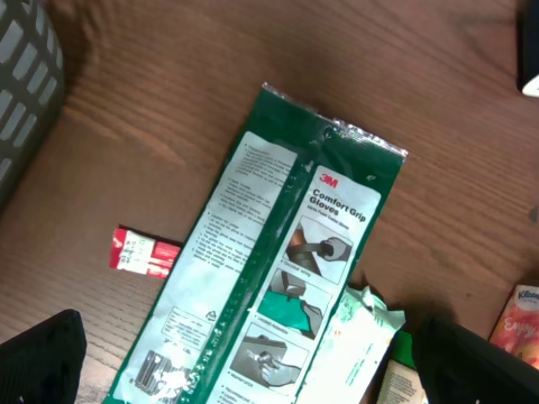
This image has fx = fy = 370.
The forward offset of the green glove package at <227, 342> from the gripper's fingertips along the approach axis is 0.136 m.
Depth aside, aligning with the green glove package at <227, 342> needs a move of 0.014 m left and 0.151 m down.
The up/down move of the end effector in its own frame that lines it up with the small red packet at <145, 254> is 0.100 m down.
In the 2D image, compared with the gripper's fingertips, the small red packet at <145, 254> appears higher.
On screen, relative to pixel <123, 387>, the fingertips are higher.
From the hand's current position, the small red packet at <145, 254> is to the left.
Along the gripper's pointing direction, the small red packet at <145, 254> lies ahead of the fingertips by 0.183 m.
